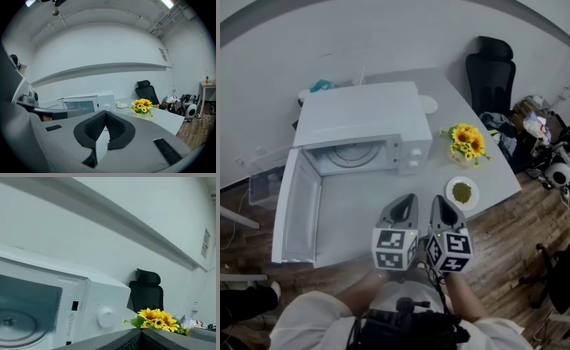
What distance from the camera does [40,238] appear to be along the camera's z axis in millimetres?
854

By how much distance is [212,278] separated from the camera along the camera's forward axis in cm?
234.6

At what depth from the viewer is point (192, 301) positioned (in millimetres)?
2374

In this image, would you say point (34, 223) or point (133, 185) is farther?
point (133, 185)

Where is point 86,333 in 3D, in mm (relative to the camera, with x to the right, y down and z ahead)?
(-51, 151, 261)

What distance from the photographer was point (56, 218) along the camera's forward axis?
2.897 ft

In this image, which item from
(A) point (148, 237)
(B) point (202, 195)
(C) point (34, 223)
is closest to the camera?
(C) point (34, 223)

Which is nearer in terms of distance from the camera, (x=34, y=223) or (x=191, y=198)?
(x=34, y=223)

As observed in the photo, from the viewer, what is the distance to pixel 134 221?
1143mm

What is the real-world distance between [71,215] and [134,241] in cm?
66.6

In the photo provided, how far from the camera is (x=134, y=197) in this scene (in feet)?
3.26

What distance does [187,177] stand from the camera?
4.542 feet

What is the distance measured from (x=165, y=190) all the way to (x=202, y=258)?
166.1cm

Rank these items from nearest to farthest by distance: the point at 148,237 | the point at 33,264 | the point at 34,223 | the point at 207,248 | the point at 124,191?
the point at 33,264 → the point at 34,223 → the point at 124,191 → the point at 148,237 → the point at 207,248

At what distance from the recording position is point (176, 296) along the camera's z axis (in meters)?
1.96

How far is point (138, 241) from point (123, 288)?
1100mm

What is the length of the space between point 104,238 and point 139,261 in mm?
487

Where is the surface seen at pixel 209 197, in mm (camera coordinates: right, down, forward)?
(2056, -1458, 1951)

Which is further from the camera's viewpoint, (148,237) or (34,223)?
(148,237)

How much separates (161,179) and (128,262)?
964mm

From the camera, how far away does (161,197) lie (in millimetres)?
1172

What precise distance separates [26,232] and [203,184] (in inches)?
109.19

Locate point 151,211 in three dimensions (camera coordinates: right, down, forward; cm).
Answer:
(40.3, -51.6, 112.6)
